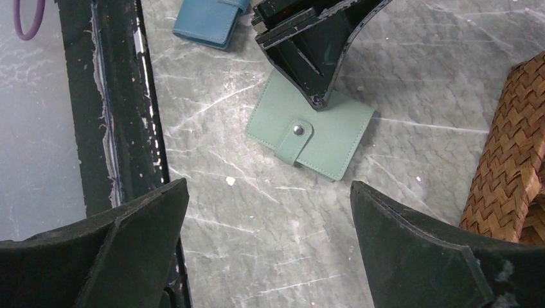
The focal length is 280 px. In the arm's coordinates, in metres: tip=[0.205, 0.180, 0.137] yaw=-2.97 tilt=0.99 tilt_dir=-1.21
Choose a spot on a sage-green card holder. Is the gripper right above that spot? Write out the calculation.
Sage-green card holder: pixel (321, 134)
Where the gripper would land: (308, 183)
Error right in the image ~ 0.016 m
Error up in the image ~ 0.047 m
Image right, in the arm's axes = (cos(yaw), sin(yaw)) = (cos(-2.97), sin(-2.97)) = (-0.985, -0.171)
Image up, in the arm's axes = (-sin(yaw), cos(yaw)) = (0.171, -0.985)
Move = error right * image right + error up * image up = 0.016 * (-0.985, -0.171) + 0.047 * (0.171, -0.985) = (-0.008, -0.049) m
Goal = tip + move = (0.205, 0.180) + (-0.008, -0.049) = (0.197, 0.131) m
Length of the move = sqrt((-0.008)**2 + (-0.049)**2) = 0.050 m
Lined up (within 0.02 m)? 0.050 >= 0.02, so no
